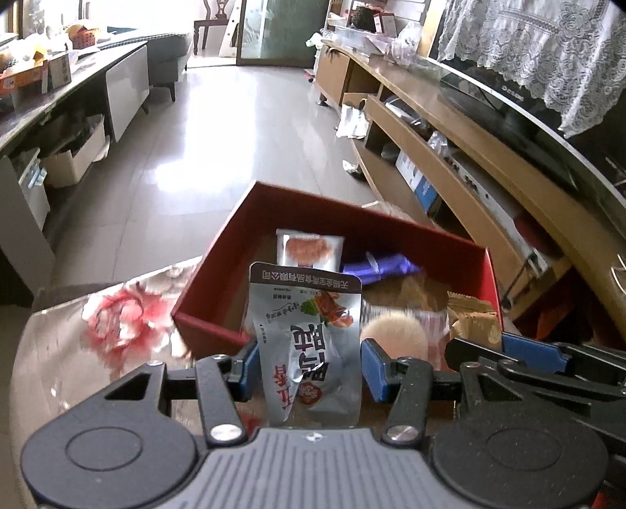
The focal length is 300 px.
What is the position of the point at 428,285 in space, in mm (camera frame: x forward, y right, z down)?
(341, 139, 36)

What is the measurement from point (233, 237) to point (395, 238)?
0.564 feet

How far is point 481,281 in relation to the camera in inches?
11.49

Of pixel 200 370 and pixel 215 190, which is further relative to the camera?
pixel 215 190

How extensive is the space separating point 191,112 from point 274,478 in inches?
60.45

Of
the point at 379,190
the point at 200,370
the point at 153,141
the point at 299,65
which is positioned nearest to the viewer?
the point at 200,370

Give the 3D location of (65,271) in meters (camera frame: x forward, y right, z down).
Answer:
(0.558, -0.618, 0.030)

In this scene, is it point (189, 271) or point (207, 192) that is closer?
point (189, 271)

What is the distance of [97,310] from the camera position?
24.9cm

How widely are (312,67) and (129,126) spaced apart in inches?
67.99

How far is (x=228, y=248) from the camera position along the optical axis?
0.279 m

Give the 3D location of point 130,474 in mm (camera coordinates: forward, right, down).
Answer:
(37, -35, 41)

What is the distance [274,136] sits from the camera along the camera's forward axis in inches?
45.46

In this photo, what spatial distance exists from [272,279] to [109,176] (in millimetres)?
1009

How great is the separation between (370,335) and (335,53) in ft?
4.441

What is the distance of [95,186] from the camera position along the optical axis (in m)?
0.789

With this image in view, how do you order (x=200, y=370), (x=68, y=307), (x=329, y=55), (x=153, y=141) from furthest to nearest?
1. (x=329, y=55)
2. (x=153, y=141)
3. (x=68, y=307)
4. (x=200, y=370)

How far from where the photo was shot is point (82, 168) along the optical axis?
0.610m

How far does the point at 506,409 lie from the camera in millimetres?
59

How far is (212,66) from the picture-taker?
200.4cm

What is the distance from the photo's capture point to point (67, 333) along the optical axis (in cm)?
22.4

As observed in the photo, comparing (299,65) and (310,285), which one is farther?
(299,65)

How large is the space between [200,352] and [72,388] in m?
0.142
